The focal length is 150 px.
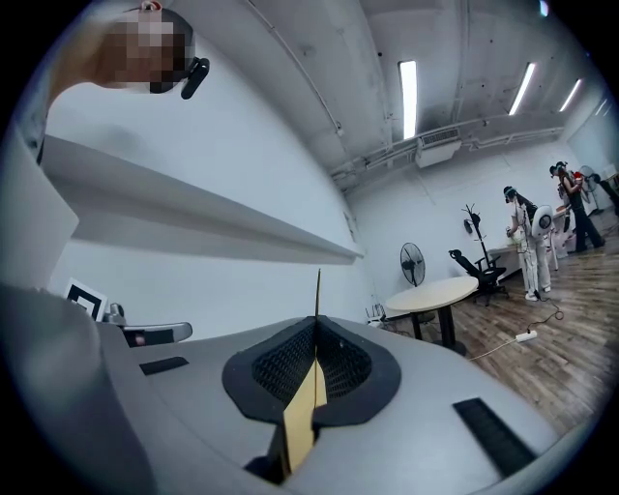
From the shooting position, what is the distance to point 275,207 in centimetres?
65.6

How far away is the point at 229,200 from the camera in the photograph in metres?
0.435

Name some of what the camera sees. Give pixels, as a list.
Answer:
- spoon (316, 289)

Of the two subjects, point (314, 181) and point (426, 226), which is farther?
point (426, 226)

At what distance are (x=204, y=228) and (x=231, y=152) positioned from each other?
329 millimetres

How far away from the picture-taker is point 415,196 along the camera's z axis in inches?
104.02

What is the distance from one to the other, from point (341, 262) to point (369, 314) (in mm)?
1237

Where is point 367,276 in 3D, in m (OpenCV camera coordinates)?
(1.147, 0.647, 2.842)

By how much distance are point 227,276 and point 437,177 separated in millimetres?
3951

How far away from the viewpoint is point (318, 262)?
1.267 metres

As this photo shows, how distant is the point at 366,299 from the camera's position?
2495 mm

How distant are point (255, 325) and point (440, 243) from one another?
328.8cm

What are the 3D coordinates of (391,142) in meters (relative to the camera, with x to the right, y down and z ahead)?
(1.465, -1.861, 2.150)

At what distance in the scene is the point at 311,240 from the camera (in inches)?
42.36

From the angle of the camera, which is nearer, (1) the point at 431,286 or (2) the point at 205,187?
(2) the point at 205,187

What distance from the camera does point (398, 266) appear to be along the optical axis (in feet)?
8.686

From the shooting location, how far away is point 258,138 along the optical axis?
728 millimetres

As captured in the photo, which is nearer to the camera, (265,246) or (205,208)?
(205,208)
